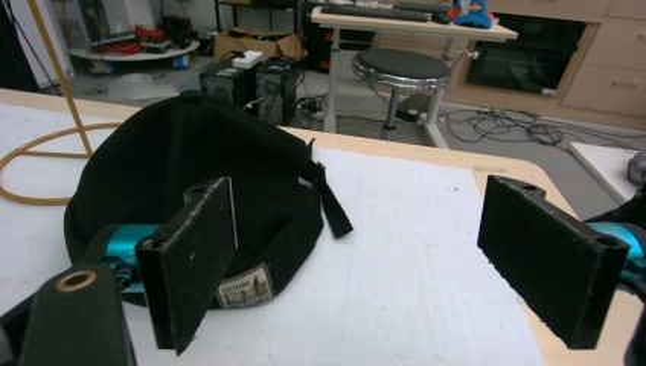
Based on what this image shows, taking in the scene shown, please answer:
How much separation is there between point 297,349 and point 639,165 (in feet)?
7.023

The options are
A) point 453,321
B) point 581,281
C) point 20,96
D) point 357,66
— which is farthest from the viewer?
point 357,66

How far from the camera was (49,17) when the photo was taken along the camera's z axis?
200.9 centimetres

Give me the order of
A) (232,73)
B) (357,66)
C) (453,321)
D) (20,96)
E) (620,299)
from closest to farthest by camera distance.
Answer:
(453,321) → (620,299) → (20,96) → (357,66) → (232,73)

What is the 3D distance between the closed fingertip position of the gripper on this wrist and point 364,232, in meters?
0.176

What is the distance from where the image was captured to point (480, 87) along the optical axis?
2450mm

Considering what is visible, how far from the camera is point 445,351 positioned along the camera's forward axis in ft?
0.655

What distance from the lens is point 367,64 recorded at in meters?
1.031

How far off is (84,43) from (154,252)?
3.179 meters

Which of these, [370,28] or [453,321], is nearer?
[453,321]

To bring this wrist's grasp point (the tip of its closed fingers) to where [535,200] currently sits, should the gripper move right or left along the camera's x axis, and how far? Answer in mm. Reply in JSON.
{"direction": "right", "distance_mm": 44}

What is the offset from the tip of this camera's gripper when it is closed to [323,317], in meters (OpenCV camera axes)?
(-0.008, 0.081, 0.101)

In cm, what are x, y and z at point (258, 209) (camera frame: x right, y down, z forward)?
(-4.5, 1.9, 22.9)

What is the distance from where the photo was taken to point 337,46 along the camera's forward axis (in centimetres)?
168.8

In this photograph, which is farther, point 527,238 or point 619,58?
point 619,58

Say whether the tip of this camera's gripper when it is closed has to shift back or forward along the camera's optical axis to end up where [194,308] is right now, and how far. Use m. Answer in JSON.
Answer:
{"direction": "back", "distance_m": 0.037}

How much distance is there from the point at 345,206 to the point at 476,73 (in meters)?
2.501

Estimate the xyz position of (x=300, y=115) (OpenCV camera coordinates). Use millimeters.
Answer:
(-139, -427, 2103)

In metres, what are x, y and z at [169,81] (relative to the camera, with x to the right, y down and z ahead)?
(-1.151, -0.759, 2.480)

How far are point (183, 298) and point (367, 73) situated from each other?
40.69 inches

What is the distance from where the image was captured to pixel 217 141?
0.232 meters

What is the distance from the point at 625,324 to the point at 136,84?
276.3 cm

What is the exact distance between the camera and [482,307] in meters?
0.227

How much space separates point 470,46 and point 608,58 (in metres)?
0.868

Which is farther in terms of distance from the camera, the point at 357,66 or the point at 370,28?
the point at 370,28

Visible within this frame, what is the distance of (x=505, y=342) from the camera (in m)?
0.207

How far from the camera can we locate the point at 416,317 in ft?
0.713
